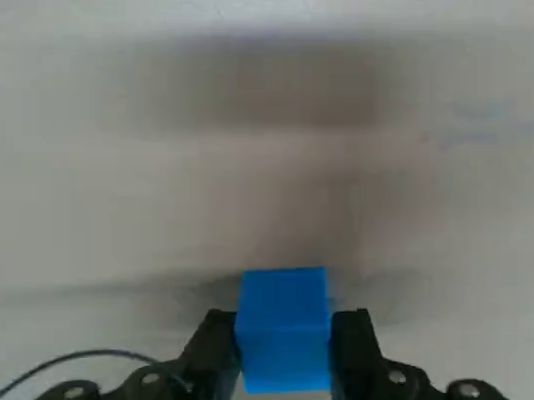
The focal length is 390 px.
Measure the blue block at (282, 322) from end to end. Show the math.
Physical size ~ 4.5 cm
Edge pixels: (280, 269), (285, 391)
Size in pixels = sqrt((285 - 280)**2 + (391 - 269)**2) = 122 px
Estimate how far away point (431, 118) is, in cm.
14.1
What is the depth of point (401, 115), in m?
0.140
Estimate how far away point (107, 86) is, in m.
0.131
